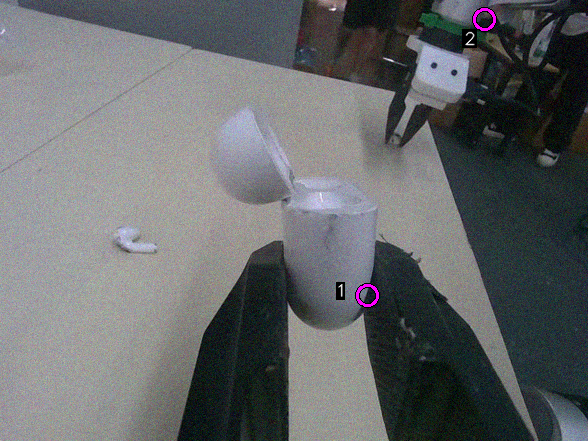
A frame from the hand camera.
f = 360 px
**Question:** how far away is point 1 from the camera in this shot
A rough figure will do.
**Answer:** 0.08 m

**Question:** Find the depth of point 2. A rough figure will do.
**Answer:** 0.34 m

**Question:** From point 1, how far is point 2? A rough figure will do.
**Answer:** 0.38 m

